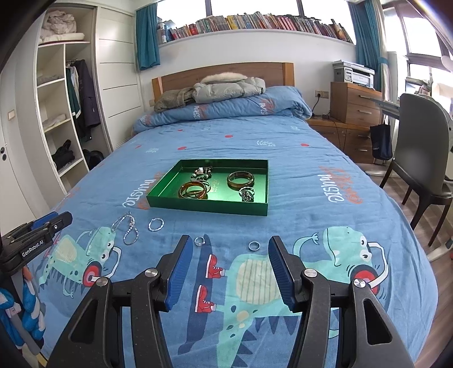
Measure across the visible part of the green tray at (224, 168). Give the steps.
Actual size: about 30.9 cm
Edge pixels: (158, 181), (268, 188)
Size in pixels = sqrt((268 - 158)^2 + (188 - 181)^2) = 110 px
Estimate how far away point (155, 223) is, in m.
0.378
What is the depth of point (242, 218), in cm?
36.9
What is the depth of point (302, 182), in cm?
46.6
